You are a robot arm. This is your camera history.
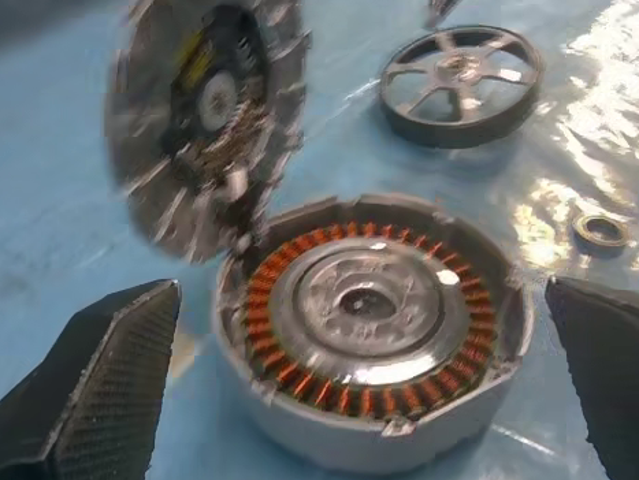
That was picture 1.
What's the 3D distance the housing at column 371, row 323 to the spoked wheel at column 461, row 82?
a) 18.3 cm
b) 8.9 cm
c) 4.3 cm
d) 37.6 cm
a
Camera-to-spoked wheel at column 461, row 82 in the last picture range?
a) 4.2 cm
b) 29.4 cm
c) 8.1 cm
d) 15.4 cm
b
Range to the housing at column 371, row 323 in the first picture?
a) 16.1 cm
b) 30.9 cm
a
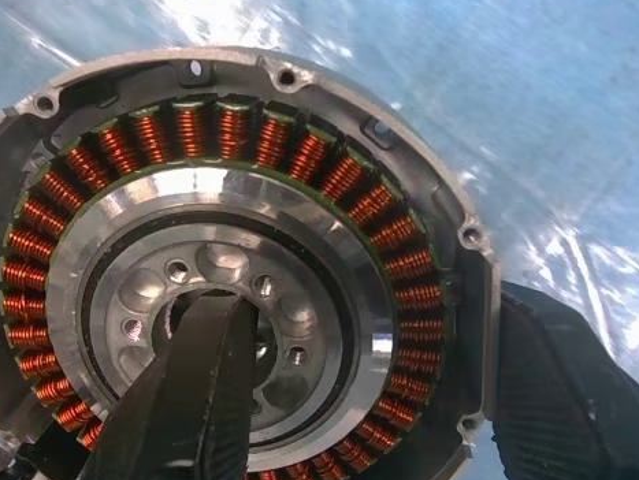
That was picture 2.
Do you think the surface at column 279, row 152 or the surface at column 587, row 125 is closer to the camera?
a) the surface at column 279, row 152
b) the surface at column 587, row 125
a
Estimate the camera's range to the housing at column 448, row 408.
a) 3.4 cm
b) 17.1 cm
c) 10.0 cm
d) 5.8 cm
c
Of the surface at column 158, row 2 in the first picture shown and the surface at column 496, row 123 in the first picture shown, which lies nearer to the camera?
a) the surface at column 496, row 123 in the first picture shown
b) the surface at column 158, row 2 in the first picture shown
b
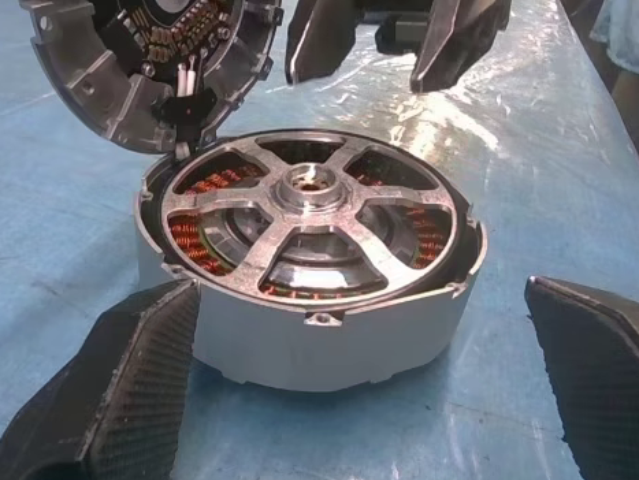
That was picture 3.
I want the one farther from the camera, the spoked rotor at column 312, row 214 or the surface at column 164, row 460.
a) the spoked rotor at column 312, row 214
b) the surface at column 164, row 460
a
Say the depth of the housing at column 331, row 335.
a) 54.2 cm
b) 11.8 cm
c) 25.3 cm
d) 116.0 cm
b
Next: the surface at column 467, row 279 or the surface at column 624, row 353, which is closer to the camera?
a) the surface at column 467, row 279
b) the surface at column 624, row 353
b
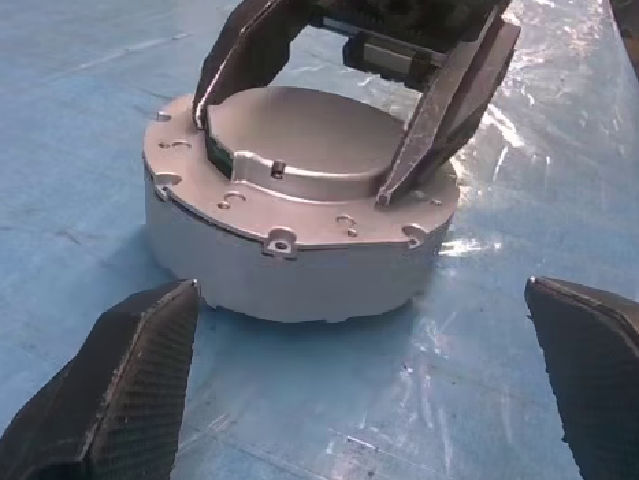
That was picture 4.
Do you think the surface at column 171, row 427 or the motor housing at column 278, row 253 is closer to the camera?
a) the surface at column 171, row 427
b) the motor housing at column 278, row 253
a
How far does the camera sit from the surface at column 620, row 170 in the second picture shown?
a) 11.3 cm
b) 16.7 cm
a
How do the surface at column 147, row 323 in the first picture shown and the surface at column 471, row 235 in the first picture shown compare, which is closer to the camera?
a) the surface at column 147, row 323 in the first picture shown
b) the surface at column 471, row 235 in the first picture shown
a
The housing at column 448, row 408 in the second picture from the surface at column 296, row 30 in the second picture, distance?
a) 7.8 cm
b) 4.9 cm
a
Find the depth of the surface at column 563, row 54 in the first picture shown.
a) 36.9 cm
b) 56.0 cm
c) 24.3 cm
a
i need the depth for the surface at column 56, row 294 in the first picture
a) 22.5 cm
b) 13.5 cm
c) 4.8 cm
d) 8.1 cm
a
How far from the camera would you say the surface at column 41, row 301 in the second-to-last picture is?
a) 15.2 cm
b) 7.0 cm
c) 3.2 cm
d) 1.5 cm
a
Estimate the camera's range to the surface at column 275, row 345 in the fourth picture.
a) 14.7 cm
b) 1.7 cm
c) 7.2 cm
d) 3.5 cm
a
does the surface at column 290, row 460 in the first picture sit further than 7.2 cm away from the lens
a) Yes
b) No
a
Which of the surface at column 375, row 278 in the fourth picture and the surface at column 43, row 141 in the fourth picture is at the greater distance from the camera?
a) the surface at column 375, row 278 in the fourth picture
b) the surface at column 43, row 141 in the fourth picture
b
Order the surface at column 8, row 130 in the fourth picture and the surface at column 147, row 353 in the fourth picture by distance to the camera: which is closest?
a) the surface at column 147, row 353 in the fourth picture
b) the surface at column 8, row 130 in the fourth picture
a
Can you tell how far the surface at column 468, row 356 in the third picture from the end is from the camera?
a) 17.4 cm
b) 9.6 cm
b
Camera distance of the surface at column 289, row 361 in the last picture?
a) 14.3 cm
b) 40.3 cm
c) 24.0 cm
a
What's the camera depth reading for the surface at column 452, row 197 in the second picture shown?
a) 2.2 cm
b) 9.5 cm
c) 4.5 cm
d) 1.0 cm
b
